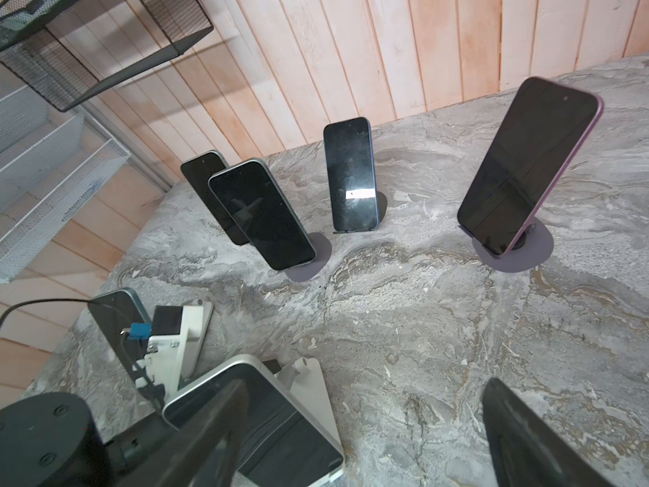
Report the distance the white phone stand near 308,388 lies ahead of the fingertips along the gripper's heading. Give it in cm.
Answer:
13.9
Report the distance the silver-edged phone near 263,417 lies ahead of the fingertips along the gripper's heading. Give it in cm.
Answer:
7.0
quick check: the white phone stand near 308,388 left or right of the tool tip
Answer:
left
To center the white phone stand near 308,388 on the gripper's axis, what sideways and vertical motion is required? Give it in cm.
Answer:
left by 5.8 / down by 18.7
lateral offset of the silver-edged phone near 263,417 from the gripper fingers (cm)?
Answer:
left by 7.6
